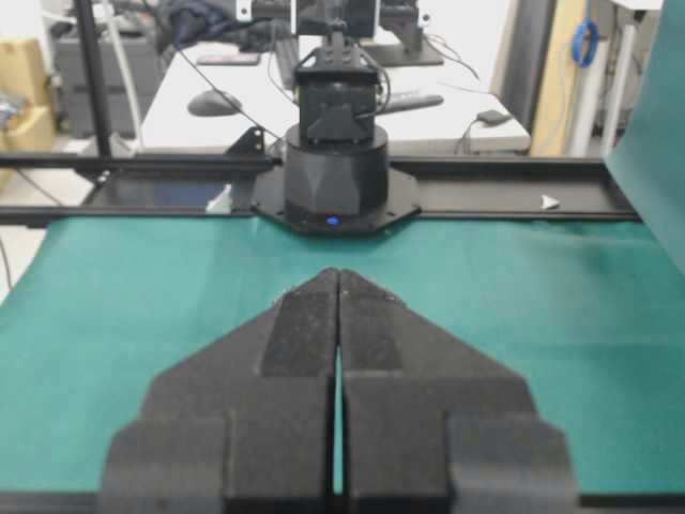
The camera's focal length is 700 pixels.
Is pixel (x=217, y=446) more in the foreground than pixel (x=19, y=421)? Yes
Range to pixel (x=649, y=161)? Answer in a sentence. I'd say 693 millimeters.
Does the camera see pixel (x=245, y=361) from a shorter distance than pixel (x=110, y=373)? Yes
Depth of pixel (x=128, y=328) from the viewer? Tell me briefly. Around 622 millimeters.
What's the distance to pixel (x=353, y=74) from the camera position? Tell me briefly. About 717 millimeters.
